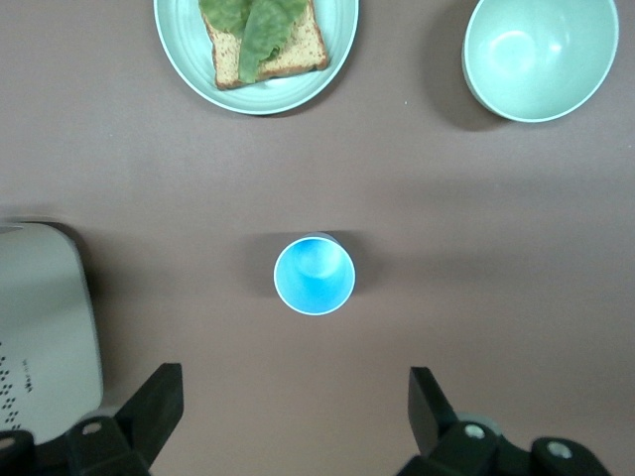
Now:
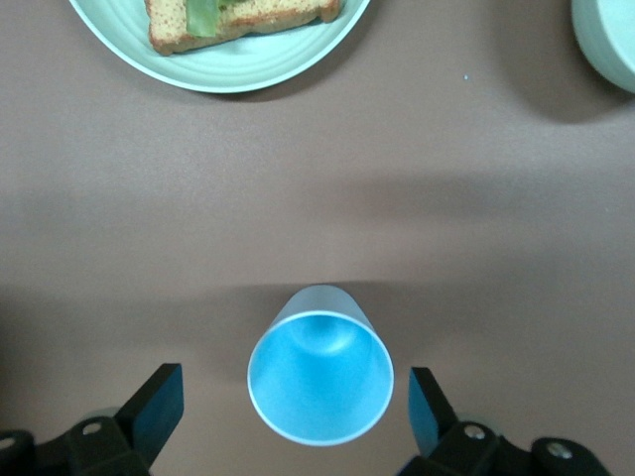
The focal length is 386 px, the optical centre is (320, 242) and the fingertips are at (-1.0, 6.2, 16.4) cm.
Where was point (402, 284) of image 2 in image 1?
[368, 233]
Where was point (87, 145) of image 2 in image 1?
[171, 144]
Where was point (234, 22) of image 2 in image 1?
[265, 72]
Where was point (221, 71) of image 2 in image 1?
[256, 100]
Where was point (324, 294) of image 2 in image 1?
[318, 235]
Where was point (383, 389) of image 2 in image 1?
[349, 285]
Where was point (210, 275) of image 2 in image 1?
[247, 226]
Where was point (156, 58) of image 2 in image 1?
[217, 92]
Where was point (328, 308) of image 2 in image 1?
[320, 236]
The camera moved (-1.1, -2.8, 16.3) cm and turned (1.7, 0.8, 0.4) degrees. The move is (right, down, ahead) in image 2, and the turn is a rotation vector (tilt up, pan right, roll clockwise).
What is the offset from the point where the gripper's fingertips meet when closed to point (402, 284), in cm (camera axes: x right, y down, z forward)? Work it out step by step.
In image 1: (368, 233)
Lens distortion: small
Corrected for the turn = (368, 233) rotated by (-1.7, -0.8, -0.4) degrees = (363, 244)
Disparity in y = 244 - 284 = -40 px
Pixels from centre = 244 - 242 = 2 px
Depth = (focal length · move down - pixels from centre · move ahead) / disparity = (386 · (-2.8) - 2 · 16.3) / (-40) = (-1080.8 - 32.6) / (-40) = -1113.4 / (-40) = 27.8 cm
Right of the camera = (x - centre x) · depth / focal length = (402 - 320) · 27.8 / 386 = 5.9 cm
Down from the camera = (y - centre y) · depth / focal length = (284 - 242) · 27.8 / 386 = 3.0 cm
From the fingertips = (right, down, depth) - fingertips = (5.9, 3.0, 27.8) - (-1.0, 6.2, 16.4) = (6.9, -3.2, 11.4) cm
If I closed now, would that point be between the fingertips? no
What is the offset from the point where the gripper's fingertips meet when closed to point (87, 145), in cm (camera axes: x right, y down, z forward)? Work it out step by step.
In image 1: (171, 144)
Lens distortion: small
Corrected for the turn = (171, 144) rotated by (-1.7, -0.8, -0.4) degrees = (165, 157)
Disparity in x = 165 - 87 = 78 px
Pixels from centre = 165 - 320 = -155 px
Depth = (focal length · move right - pixels from centre · move ahead) / disparity = (386 · (-1.1) - (-155) · 16.3) / 78 = (-424.6 - (-2526.5)) / 78 = 2101.9 / 78 = 26.9 cm
Right of the camera ≈ -16.4 cm
Down from the camera ≈ -6.9 cm
From the fingertips = (right, down, depth) - fingertips = (-16.4, -6.9, 26.9) - (-1.0, 6.2, 16.4) = (-15.4, -13.1, 10.5) cm
If I closed now, would that point be between the fingertips? no
